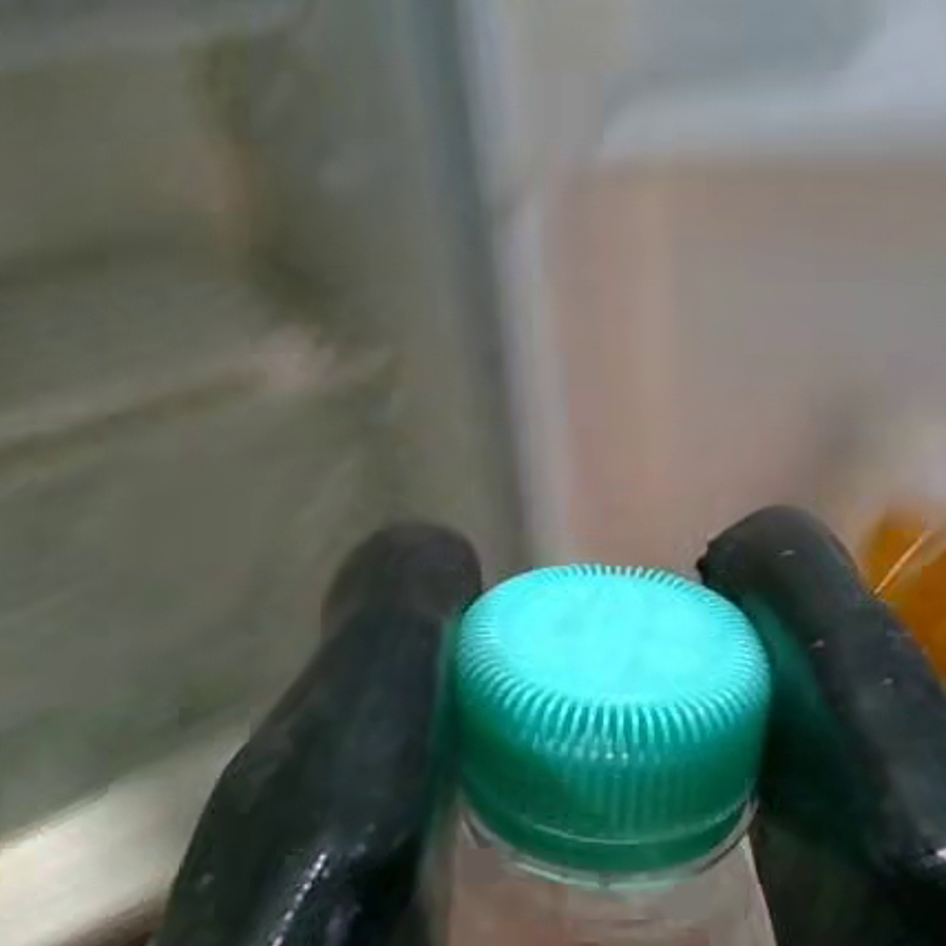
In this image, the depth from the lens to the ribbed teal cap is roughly 0.076 metres.
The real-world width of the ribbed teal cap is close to 0.026 metres.
